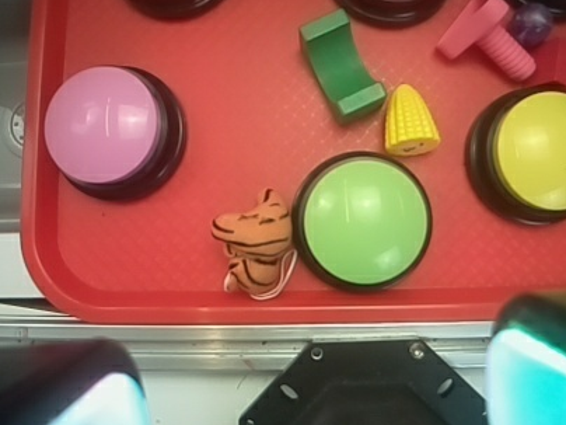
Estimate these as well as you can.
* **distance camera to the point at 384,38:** 11.7 inches
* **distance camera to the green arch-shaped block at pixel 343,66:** 11.4 inches
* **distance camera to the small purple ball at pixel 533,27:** 10.6 inches
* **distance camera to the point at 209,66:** 12.3 inches
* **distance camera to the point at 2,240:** 13.0 inches
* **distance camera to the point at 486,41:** 10.7 inches
